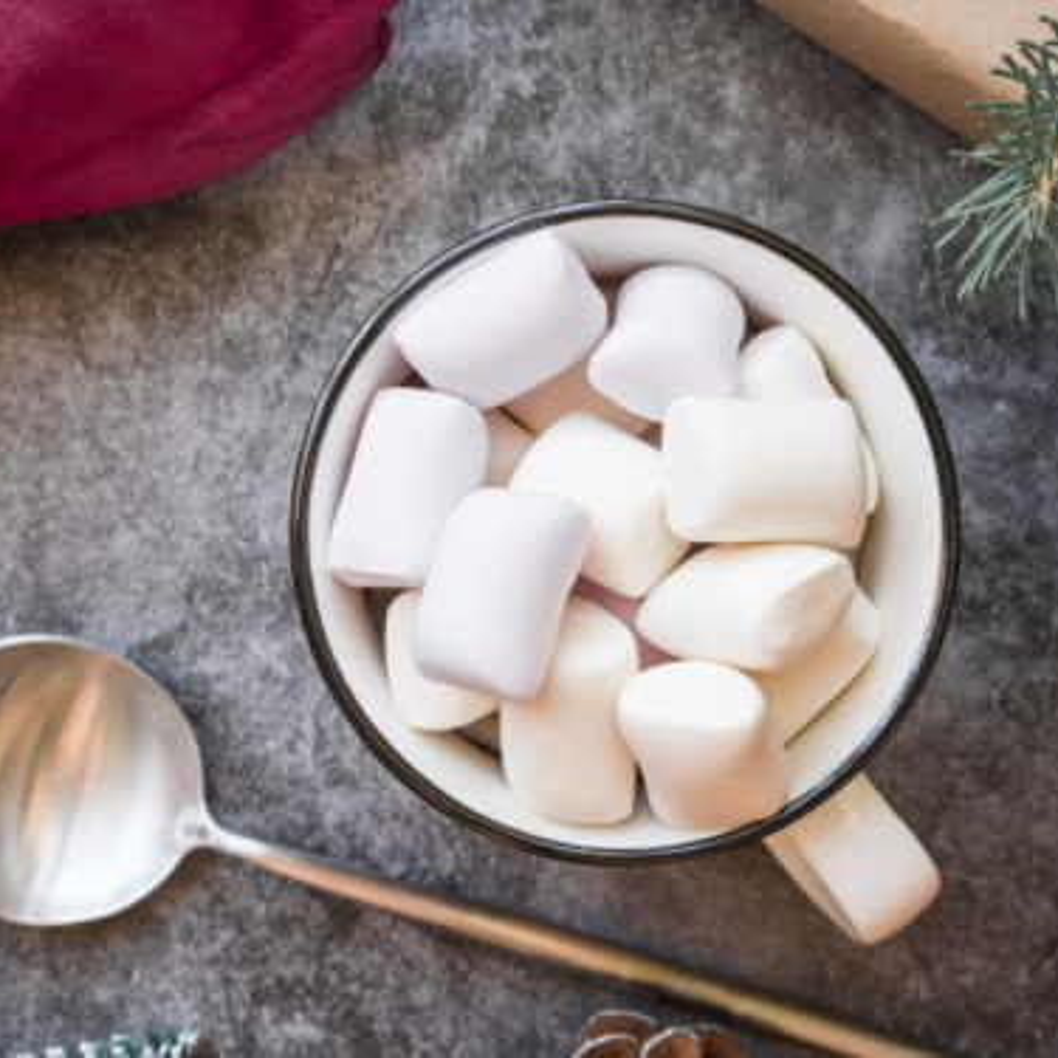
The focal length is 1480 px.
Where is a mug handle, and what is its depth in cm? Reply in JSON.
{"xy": [859, 864], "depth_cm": 19.1}
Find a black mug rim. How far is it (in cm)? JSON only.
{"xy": [356, 706], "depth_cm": 17.5}
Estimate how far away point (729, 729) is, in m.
0.164
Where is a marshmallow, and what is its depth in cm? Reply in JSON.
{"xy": [576, 726], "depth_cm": 17.4}
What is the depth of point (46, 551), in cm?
21.7
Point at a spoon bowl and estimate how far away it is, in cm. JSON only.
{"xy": [46, 782], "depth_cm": 21.3}
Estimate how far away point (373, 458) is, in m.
0.175
